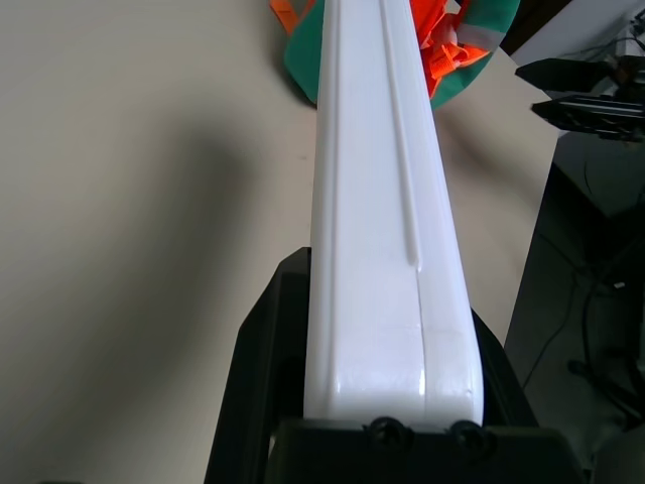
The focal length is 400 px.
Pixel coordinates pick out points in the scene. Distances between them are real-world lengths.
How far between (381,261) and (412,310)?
0.039ft

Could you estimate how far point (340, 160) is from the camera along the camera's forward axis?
9.7cm

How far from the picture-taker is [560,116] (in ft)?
1.161

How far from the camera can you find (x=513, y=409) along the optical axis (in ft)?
0.239

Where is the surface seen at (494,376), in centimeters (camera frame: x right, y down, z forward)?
(3.4, 2.6, 7.8)

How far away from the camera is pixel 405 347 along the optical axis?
0.244 feet

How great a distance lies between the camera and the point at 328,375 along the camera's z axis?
2.77 inches

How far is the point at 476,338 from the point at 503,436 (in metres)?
0.021

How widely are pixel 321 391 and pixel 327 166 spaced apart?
52 millimetres

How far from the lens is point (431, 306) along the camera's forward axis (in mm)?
79

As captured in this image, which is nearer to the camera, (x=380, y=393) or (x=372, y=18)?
(x=380, y=393)

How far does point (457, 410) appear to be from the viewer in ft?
0.227

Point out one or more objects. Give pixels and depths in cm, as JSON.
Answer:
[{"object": "case", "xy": [378, 202], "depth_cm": 9.1}]

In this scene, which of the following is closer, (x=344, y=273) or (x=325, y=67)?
(x=344, y=273)

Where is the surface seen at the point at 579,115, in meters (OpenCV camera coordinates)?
(0.226, -0.113, 0.347)

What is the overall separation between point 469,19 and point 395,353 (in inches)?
12.91

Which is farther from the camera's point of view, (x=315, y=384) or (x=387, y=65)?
(x=387, y=65)

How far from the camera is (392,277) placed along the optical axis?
0.082 m
